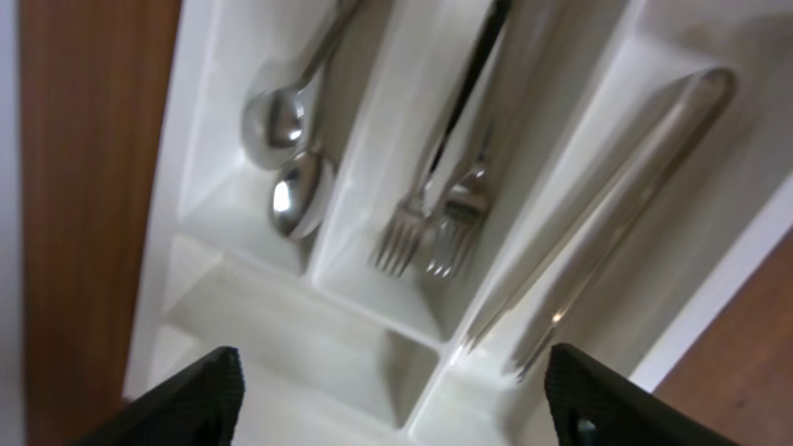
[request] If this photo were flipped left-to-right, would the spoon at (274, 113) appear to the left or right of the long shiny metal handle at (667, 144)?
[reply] Right.
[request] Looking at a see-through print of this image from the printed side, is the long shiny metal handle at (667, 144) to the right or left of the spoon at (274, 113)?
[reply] Right.
